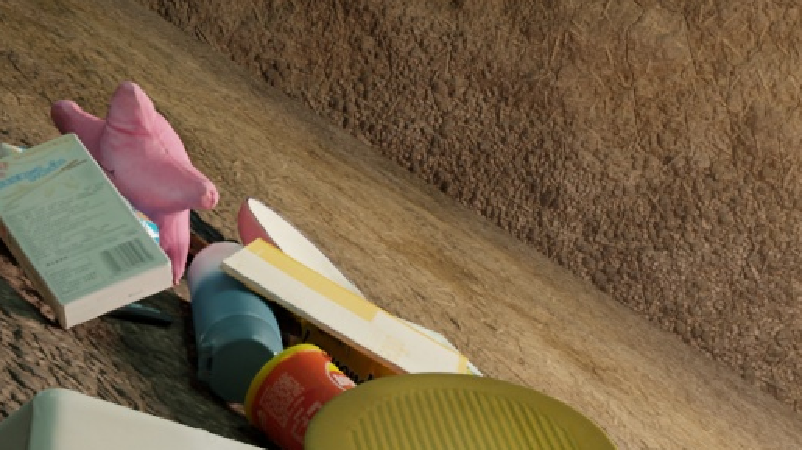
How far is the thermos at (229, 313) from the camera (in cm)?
109.5
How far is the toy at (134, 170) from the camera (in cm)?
117.6
